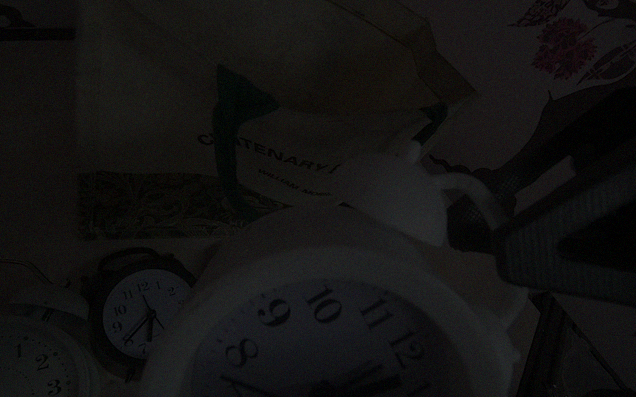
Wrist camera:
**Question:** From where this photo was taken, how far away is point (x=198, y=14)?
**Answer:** I'd say 0.297 m.

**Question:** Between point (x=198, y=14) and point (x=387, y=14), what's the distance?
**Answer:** 0.203 m or so.

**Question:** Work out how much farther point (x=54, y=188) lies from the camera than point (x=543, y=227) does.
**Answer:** Approximately 0.225 m.

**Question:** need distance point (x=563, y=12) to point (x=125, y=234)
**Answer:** It comes to 0.695 m.

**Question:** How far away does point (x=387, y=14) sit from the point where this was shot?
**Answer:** 0.384 m, roughly.

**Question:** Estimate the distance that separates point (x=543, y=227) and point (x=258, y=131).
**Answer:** About 0.164 m apart.

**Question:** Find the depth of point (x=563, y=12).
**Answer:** About 0.557 m.

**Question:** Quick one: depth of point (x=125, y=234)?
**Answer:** It's about 0.321 m away.

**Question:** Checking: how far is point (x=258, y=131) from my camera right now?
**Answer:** It's roughly 0.215 m from the lens.

